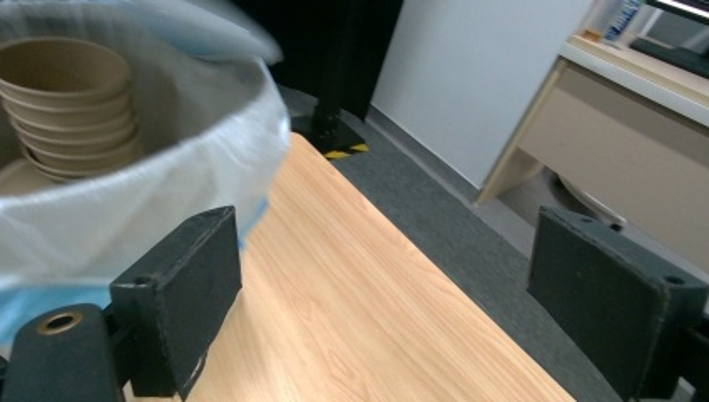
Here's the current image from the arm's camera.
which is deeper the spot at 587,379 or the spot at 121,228 The spot at 587,379.
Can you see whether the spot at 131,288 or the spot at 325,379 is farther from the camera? the spot at 325,379
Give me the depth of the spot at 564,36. Depth: 1160 millimeters.
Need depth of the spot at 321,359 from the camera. 357 millimeters, roughly.
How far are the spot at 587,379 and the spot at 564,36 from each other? Around 1081 millimeters, point to point.
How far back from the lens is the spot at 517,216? 1628 millimeters, roughly.
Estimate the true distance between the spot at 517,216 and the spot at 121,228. Just about 1693 millimeters.
